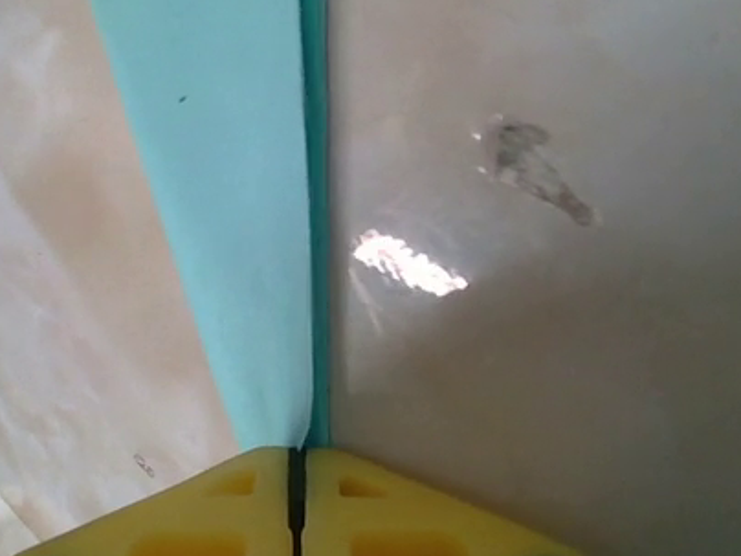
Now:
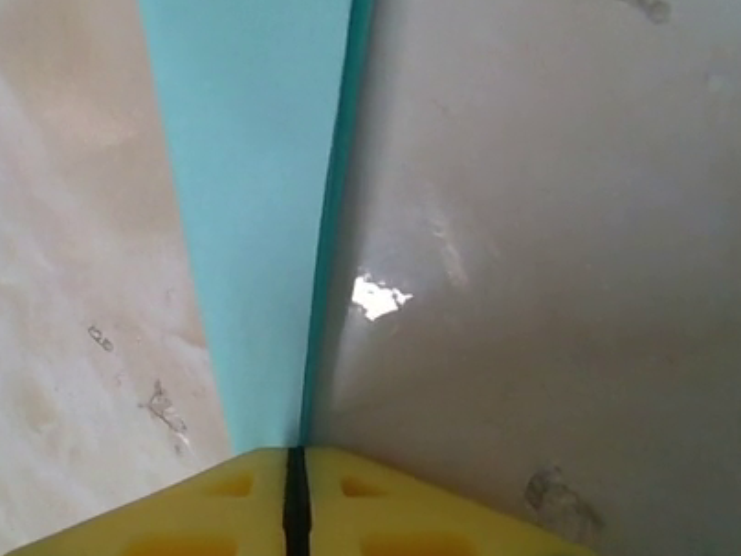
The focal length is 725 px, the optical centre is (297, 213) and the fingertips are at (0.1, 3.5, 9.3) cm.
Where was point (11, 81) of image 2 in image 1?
[48, 235]
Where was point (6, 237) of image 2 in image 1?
[60, 369]
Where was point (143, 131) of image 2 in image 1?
[159, 283]
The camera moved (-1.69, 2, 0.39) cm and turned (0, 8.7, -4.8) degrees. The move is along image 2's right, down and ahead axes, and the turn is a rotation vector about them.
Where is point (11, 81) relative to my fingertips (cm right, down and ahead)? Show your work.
Same point in image 1: (48, 235)
Lens distortion: small
With the camera's turn undone = (48, 235) rotated by (0, -8.7, 4.8) degrees = (-84, 209)
Parallax in y = 209 - 81 = 128 px
Pixels from centre = 209 - 213 = -4 px
Depth = (focal length * move down - pixels from centre * move ahead) / parallax = (725 * 2 - (-4) * 0.39) / 128 = (1450 - (-1.56)) / 128 = 1451.56 / 128 = 11.3 cm
Right of the camera = (x - centre x) * depth / focal length = (11 - 297) * 11.3 / 725 = -4.5 cm
Down from the camera = (y - centre y) * depth / focal length = (81 - 213) * 11.3 / 725 = -2.1 cm
From the fingertips = (right, down, depth) - fingertips = (-4.5, -2.1, 11.3) - (0.1, 3.5, 9.3) = (-4.6, -5.6, 2.0) cm
Between the fingers? no
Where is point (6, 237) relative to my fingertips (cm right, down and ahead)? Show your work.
Same point in image 1: (60, 369)
Lens distortion: small
With the camera's turn undone = (60, 369) rotated by (0, -8.7, 4.8) degrees = (-83, 353)
Parallax in y = 353 - 237 = 116 px
Pixels from centre = 353 - 213 = 140 px
Depth = (focal length * move down - pixels from centre * move ahead) / parallax = (725 * 2 - 140 * 0.39) / 116 = (1450 - 54.6) / 116 = 1395.4 / 116 = 12.0 cm
Right of the camera = (x - centre x) * depth / focal length = (6 - 297) * 12.0 / 725 = -4.8 cm
Down from the camera = (y - centre y) * depth / focal length = (237 - 213) * 12.0 / 725 = 0.4 cm
From the fingertips = (right, down, depth) - fingertips = (-4.8, 0.4, 12.0) - (0.1, 3.5, 9.3) = (-4.9, -3.1, 2.7) cm
Between the fingers? no
